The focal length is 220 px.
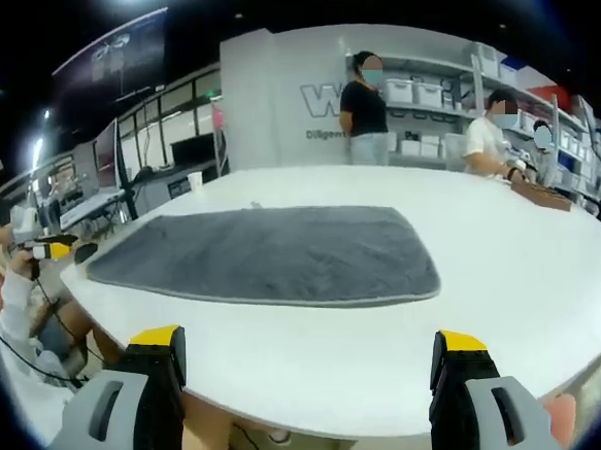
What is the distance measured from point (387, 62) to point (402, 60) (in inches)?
7.83

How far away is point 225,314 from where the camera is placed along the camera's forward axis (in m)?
0.243

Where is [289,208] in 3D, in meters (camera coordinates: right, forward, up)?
(-0.029, 0.563, 0.043)

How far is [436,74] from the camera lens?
188.4cm

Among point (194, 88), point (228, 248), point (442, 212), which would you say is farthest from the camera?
point (194, 88)

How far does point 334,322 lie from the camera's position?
22.2cm

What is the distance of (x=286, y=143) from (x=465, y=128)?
8.309 feet

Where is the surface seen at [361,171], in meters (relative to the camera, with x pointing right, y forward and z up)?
(0.291, 0.997, 0.259)

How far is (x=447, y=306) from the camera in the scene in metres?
0.211

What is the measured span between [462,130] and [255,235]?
10.299ft

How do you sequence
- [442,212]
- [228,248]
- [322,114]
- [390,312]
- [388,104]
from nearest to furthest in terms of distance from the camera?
[390,312]
[228,248]
[442,212]
[388,104]
[322,114]

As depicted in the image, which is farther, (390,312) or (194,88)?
(194,88)

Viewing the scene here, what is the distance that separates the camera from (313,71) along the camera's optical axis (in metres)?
2.345

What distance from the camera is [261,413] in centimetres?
12.8

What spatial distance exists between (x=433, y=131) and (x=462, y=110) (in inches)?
21.46

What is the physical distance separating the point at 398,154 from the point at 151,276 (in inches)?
98.28

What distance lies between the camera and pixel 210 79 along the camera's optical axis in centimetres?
290.9

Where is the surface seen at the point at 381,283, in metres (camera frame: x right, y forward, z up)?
(0.106, 0.263, -0.076)

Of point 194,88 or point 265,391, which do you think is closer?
point 265,391

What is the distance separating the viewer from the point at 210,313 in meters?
0.244

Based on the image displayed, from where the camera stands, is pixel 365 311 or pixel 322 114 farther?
pixel 322 114

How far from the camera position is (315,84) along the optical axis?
2420mm

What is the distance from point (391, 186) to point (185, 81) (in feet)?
13.751
